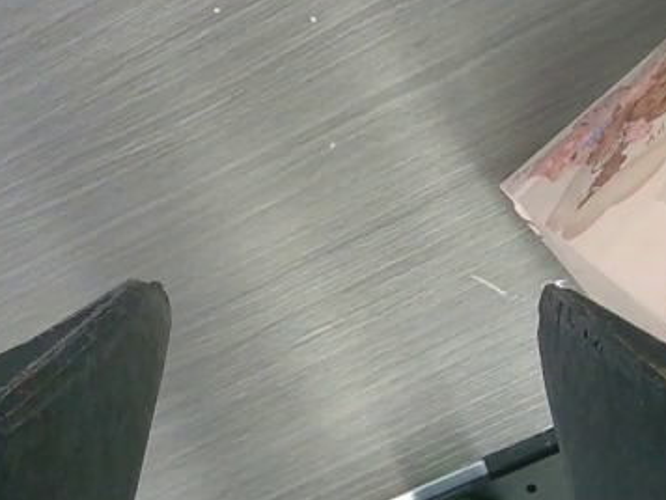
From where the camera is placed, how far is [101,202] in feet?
1.463

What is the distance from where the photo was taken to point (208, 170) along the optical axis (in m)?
0.436

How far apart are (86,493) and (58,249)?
0.371 m

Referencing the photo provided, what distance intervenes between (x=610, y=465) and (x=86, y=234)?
15.56 inches

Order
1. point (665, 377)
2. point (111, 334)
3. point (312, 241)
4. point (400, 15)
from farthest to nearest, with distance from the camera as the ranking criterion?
point (312, 241) > point (400, 15) > point (111, 334) > point (665, 377)

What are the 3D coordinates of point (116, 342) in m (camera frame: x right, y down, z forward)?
(-0.034, 0.015, 0.119)

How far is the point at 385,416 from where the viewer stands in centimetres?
46.1

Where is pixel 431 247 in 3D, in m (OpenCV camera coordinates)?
(0.059, -0.002, 0.436)

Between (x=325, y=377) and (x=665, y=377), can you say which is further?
(x=325, y=377)

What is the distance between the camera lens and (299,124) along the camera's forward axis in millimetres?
426

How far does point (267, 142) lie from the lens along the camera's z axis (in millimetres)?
430

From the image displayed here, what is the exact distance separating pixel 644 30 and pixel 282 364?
29.0 cm

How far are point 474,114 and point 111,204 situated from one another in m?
0.223

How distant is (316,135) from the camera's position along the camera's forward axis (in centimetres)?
42.7

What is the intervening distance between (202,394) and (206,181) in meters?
0.134

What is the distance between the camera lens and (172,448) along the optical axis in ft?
1.564

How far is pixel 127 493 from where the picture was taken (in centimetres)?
12.8

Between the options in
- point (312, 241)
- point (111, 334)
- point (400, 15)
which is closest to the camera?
point (111, 334)

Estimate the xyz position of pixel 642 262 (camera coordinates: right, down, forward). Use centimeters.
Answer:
(7.8, 0.3, 18.0)

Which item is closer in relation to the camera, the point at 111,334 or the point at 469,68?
the point at 111,334

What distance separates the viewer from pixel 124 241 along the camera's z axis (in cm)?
45.0

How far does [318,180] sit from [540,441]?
0.212 meters

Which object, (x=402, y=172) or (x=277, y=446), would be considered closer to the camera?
(x=402, y=172)
